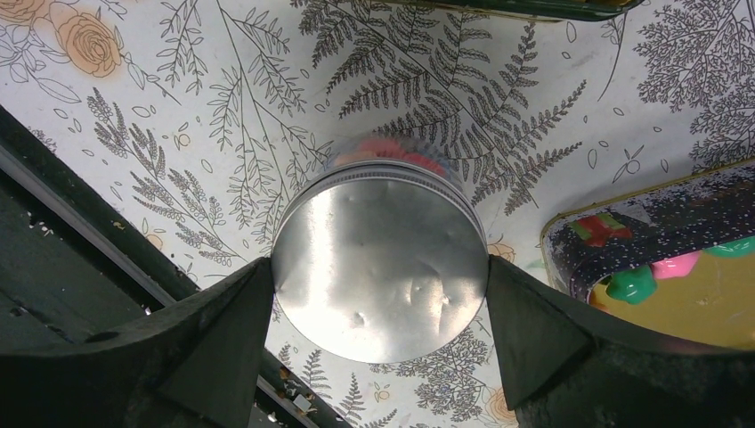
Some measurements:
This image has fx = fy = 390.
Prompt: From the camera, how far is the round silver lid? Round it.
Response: 5 inches or so.

